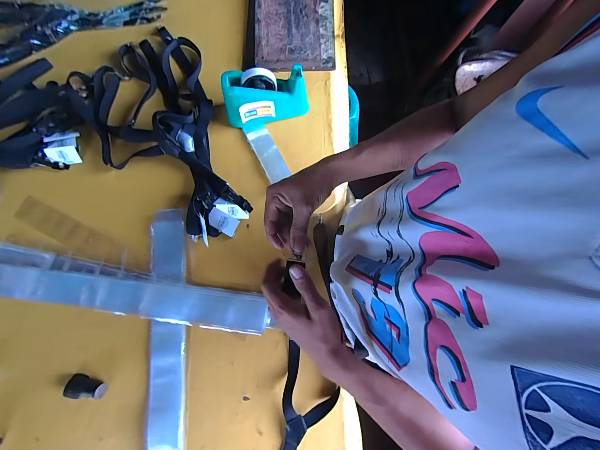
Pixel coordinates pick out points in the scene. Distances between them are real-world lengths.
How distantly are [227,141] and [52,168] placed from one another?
0.432 meters

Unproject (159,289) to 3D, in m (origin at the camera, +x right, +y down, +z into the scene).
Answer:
(-0.306, 0.140, 0.561)

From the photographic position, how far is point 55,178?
629 mm

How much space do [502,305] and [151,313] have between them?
599 mm

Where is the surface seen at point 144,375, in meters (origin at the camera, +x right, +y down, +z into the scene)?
(-0.324, 0.313, 0.538)

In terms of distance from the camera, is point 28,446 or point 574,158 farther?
point 28,446

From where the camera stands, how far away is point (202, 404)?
0.514m

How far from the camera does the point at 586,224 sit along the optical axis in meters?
0.138

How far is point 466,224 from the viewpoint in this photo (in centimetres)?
20.1

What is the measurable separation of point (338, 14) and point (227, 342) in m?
0.911

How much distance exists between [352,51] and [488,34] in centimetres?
69.6

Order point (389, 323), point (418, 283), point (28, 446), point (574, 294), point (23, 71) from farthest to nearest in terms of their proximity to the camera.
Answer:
point (23, 71), point (28, 446), point (389, 323), point (418, 283), point (574, 294)

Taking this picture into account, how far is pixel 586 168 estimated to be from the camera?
0.465ft

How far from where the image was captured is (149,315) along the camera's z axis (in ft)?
1.788

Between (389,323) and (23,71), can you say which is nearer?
(389,323)

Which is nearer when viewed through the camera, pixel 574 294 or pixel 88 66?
pixel 574 294

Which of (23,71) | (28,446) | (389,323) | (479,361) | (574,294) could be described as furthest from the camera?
(23,71)

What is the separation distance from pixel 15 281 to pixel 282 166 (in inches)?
25.26

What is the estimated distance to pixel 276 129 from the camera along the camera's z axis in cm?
65.6

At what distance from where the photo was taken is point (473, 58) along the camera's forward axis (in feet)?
3.478

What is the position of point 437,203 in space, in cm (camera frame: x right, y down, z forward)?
(12.0, -1.8, 22.6)

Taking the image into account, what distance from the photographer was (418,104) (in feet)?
4.341

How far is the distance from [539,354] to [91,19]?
3.717 ft
